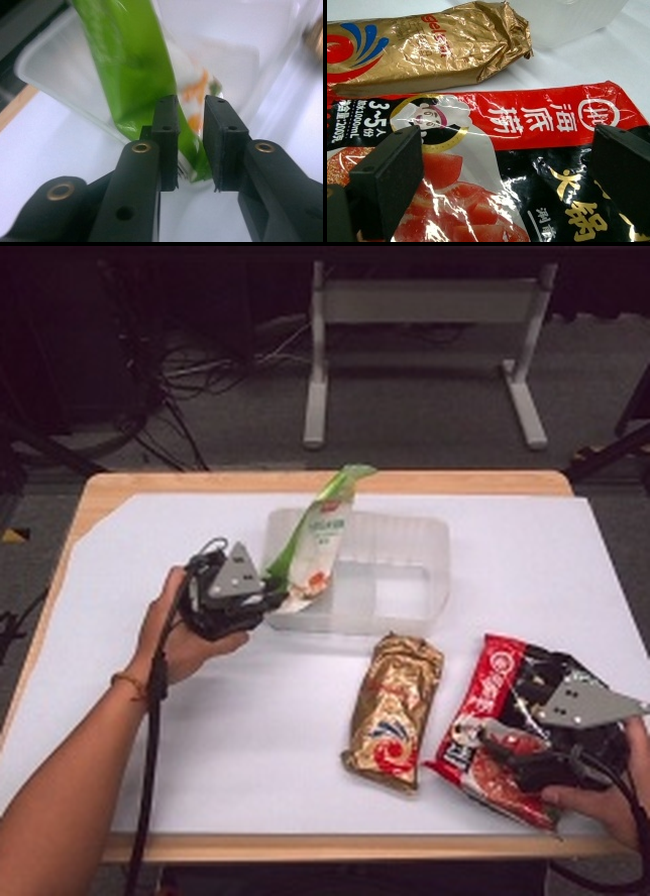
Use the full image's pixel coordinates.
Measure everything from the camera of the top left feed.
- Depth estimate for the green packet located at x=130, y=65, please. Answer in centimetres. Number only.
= 9.5
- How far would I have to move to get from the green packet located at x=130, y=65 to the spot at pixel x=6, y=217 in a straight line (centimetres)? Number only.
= 20.1
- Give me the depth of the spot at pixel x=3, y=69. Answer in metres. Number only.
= 1.488
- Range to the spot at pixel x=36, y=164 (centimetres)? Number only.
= 22.8
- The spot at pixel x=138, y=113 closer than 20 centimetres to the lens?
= yes
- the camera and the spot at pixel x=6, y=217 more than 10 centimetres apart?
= yes
